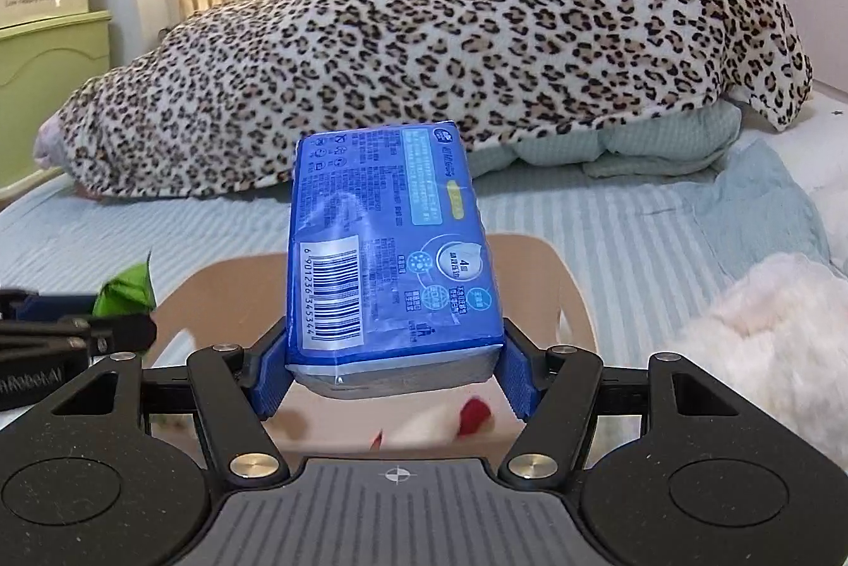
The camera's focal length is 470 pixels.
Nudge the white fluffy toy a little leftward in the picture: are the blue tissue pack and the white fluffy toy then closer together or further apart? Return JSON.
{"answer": "closer together"}

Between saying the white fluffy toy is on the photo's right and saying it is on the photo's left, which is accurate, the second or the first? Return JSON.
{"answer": "the first"}

